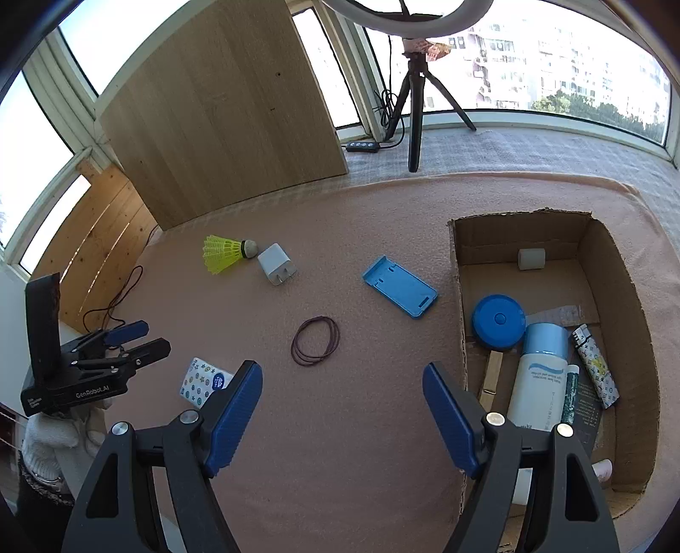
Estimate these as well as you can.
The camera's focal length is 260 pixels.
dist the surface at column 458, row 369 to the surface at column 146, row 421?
Around 17.0 inches.
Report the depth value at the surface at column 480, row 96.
Around 14.3 inches.
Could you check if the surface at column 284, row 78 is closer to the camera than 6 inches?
No.
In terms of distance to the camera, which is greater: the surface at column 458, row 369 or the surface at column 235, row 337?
The surface at column 235, row 337.
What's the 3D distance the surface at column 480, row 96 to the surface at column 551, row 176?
Around 9.8 inches.
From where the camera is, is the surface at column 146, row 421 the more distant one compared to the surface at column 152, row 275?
No.
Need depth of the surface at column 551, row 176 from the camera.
Around 10.6 inches.
